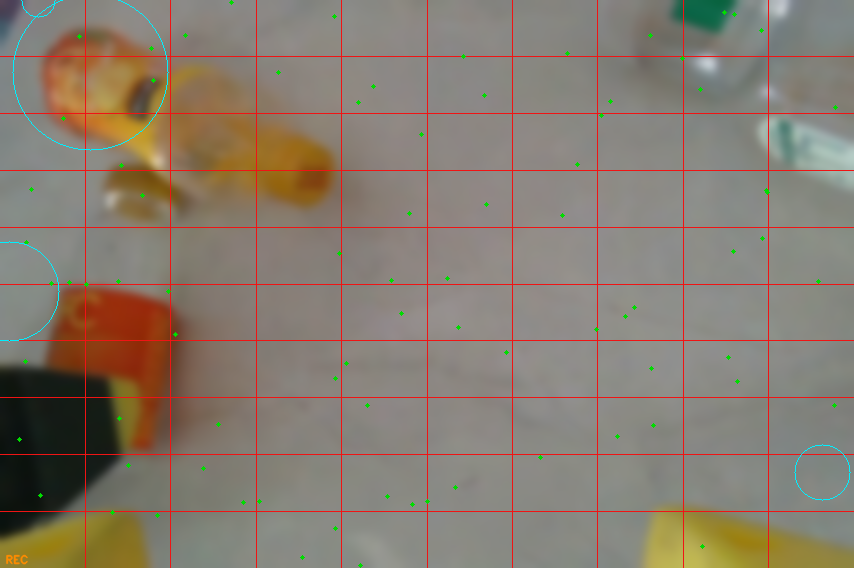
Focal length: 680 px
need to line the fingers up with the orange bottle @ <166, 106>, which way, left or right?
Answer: Left.
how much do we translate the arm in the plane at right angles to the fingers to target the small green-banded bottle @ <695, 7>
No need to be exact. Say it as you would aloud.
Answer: Four inches right, then two inches up.
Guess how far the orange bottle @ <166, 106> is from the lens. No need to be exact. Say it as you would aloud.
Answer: Thirteen inches.
